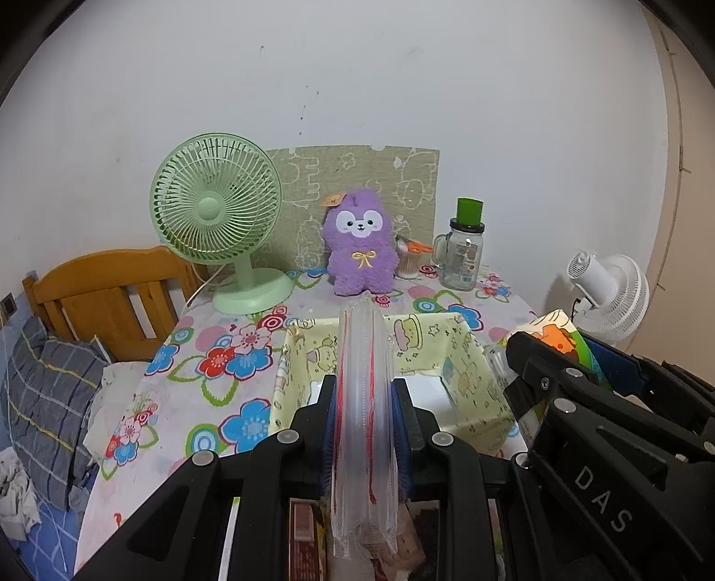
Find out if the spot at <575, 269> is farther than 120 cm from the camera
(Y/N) N
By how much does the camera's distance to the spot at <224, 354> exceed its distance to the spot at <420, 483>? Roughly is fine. 33 cm
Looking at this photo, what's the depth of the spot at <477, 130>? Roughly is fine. 53 cm
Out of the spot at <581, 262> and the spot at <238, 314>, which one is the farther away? the spot at <581, 262>
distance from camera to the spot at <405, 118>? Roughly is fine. 52 cm
